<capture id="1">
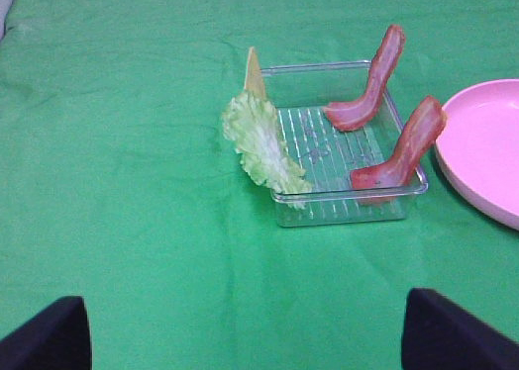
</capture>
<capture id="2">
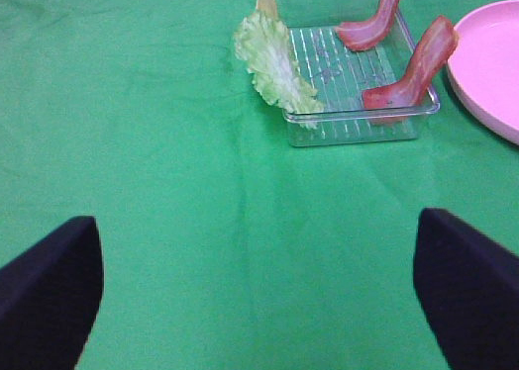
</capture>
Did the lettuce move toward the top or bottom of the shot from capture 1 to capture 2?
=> top
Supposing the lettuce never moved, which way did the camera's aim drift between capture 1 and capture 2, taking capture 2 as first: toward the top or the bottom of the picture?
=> the top
